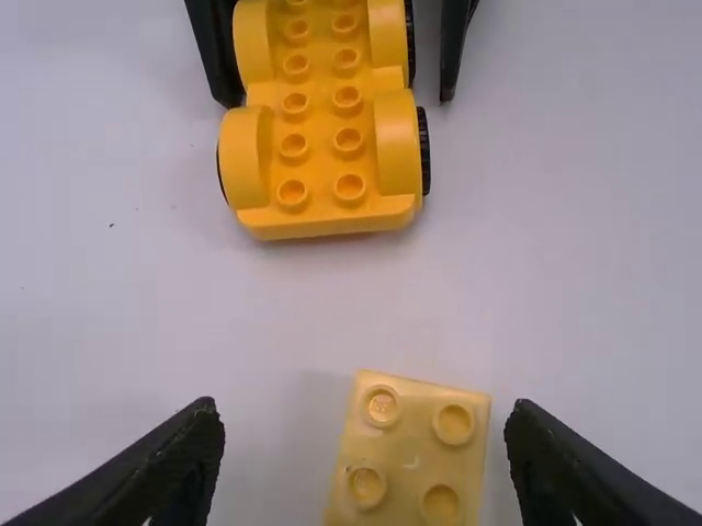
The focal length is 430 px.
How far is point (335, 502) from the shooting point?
9.2 cm

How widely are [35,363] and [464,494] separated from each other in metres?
0.133

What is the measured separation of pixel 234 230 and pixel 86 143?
0.077m

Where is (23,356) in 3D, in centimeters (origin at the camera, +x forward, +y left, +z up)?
(13.4, 10.7, -2.8)

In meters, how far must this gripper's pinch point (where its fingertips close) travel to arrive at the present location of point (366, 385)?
0.009

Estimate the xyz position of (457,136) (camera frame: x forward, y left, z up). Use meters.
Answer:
(0.148, -0.034, 0.045)

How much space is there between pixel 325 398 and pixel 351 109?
8.4cm

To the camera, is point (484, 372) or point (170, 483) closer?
point (170, 483)

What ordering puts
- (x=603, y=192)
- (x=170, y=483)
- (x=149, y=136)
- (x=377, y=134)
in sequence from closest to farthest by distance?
(x=170, y=483) < (x=377, y=134) < (x=603, y=192) < (x=149, y=136)

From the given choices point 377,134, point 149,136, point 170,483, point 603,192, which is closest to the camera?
point 170,483

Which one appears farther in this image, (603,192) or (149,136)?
(149,136)

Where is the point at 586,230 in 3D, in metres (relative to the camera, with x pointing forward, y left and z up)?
(0.131, -0.069, 0.011)

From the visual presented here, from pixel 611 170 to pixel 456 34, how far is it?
0.066 meters

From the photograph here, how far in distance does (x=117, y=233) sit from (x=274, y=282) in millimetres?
61

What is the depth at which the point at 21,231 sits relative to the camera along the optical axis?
0.152 m

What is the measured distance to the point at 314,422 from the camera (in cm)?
11.8

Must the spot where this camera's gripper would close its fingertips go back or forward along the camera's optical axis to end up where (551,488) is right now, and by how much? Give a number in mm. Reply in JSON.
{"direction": "back", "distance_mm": 20}

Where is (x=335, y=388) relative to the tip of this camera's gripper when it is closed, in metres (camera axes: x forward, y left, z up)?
(0.026, 0.008, 0.000)

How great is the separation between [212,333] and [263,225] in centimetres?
3.8

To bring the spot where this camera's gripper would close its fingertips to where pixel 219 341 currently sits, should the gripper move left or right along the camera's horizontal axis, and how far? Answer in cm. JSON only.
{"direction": "left", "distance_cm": 4.3}

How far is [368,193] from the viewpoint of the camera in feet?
0.389

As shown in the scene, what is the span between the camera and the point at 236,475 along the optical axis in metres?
0.115

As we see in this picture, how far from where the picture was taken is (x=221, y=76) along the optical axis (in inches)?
5.76

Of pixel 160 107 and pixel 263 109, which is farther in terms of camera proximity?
pixel 160 107

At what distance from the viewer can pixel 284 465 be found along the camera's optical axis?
115 mm

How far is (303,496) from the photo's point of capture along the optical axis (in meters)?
0.111

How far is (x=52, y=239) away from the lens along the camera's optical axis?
150 millimetres
